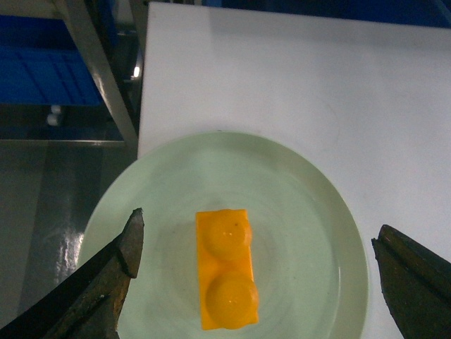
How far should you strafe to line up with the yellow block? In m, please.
Left 0.012 m
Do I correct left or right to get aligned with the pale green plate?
Right
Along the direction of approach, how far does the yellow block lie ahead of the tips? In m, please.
0.016 m
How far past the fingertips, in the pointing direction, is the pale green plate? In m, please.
0.067 m
